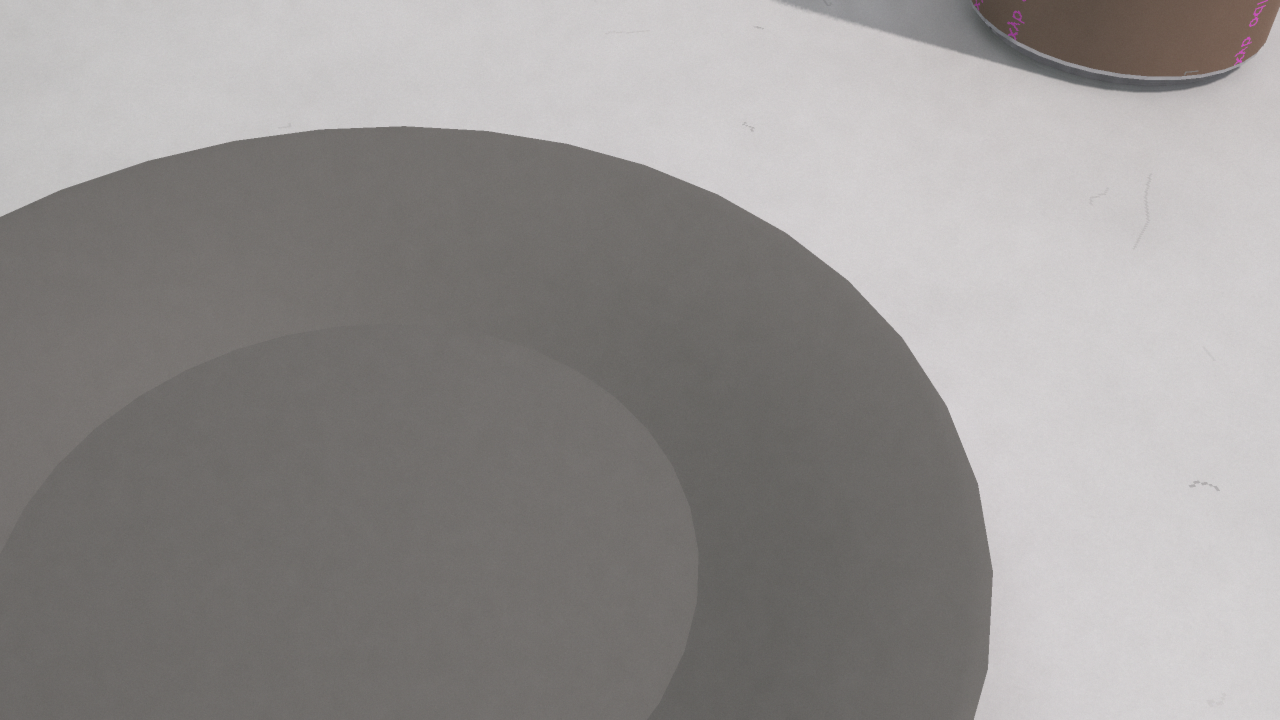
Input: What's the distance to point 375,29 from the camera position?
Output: roughly 0.322 meters
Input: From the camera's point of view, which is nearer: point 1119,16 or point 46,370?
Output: point 46,370
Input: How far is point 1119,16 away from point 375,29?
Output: roughly 0.173 meters
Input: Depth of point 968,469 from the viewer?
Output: roughly 0.195 meters
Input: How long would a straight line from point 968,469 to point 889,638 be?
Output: roughly 0.031 meters
